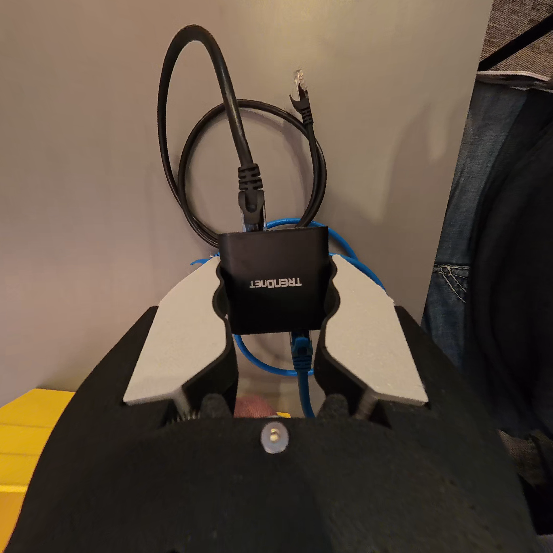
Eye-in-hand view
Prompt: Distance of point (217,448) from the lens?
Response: 4.7 centimetres

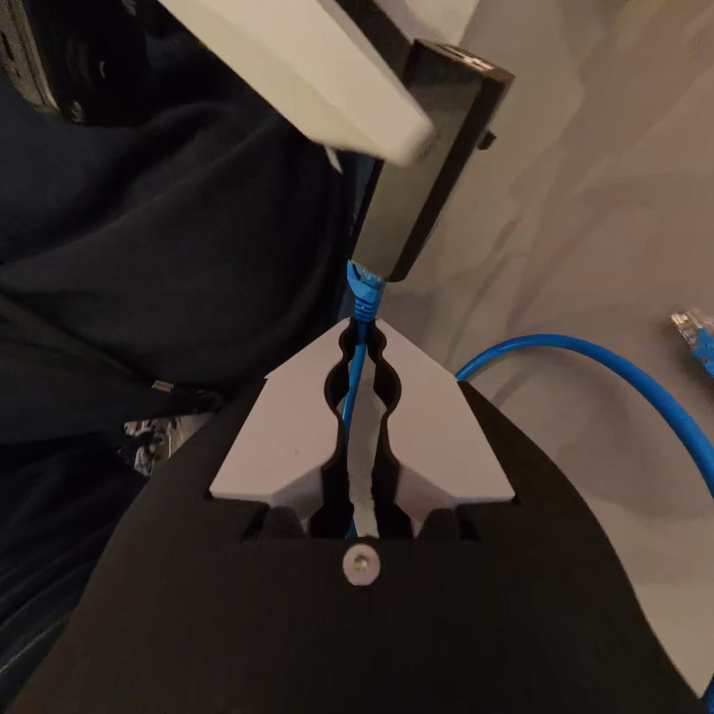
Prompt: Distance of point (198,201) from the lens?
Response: 23.6 centimetres

